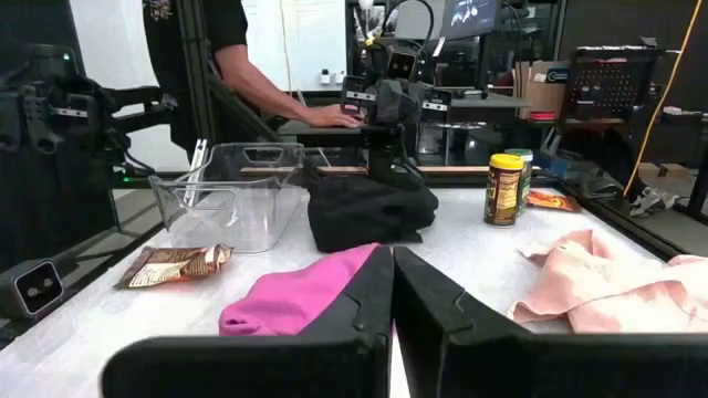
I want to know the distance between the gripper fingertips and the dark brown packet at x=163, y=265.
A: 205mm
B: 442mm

B: 442mm

